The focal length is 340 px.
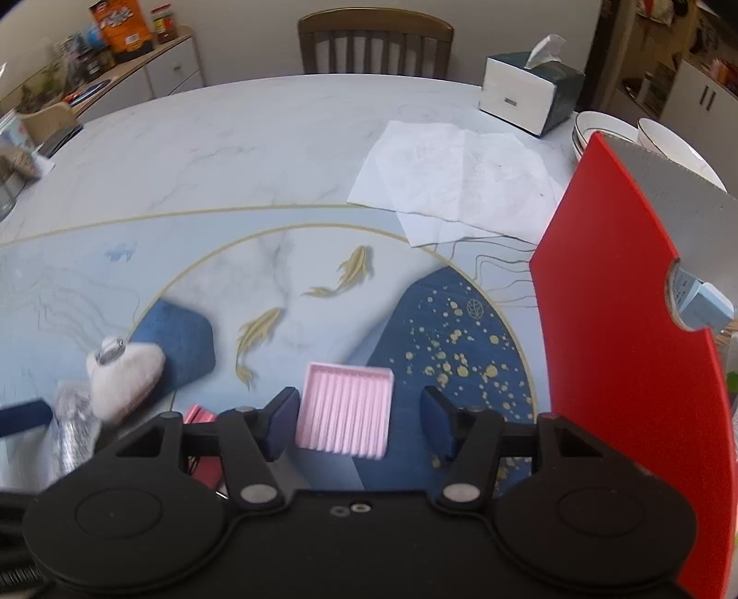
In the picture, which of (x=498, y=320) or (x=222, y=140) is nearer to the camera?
(x=498, y=320)

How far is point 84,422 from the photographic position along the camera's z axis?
13.5 cm

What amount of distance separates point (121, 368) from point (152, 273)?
0.313ft

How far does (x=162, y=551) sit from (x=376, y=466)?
12.7 centimetres

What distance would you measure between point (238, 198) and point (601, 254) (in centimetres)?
25.0

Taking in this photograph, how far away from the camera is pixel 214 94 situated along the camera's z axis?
1.257 ft

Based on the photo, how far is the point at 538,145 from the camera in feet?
0.986

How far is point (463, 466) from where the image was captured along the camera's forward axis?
67 mm

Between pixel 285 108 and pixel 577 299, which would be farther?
pixel 285 108

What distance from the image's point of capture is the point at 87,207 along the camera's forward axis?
0.867ft

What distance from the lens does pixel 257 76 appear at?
35.23 inches

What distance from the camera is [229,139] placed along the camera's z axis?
0.997 ft

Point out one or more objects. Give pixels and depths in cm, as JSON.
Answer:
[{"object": "table", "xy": [230, 152], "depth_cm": 28.9}, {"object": "red container", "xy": [632, 368], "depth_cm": 10.0}, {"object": "tissue box", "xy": [526, 92], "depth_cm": 28.2}, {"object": "wooden chair", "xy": [373, 44], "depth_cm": 79.8}, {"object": "pink ridged tray", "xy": [346, 409], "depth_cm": 15.8}]

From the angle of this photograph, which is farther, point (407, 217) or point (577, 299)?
point (407, 217)

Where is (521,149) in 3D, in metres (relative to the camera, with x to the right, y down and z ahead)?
(0.160, -0.167, 0.290)

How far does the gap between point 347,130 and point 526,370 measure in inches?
10.63

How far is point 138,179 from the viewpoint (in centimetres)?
28.0

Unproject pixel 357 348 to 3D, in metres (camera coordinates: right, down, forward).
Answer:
(-0.003, 0.018, 0.184)
